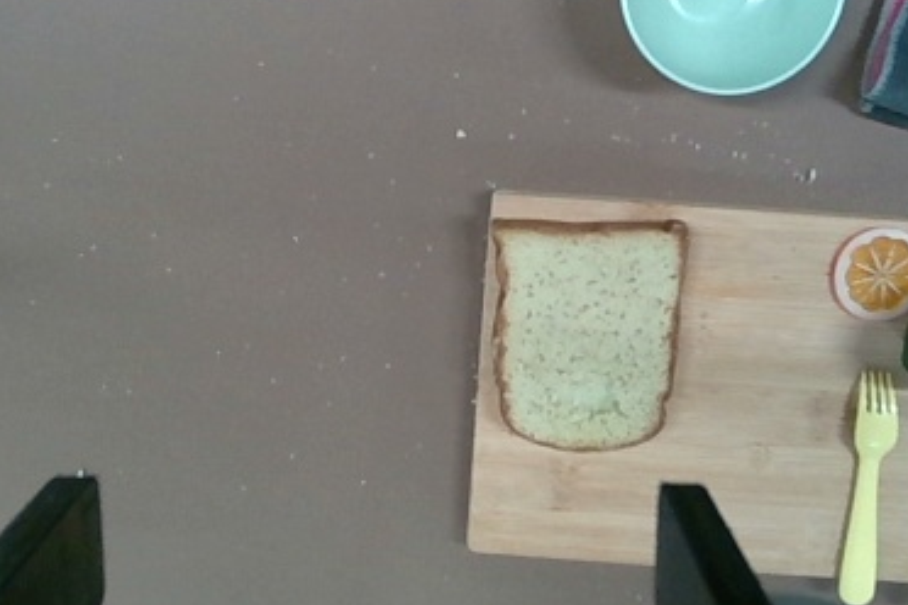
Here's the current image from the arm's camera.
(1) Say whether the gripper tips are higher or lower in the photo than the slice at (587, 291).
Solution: lower
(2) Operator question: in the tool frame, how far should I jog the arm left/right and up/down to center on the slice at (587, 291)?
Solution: 95 millimeters right / 61 millimeters down
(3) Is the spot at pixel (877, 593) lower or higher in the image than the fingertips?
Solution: lower
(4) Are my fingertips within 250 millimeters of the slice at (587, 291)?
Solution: nope
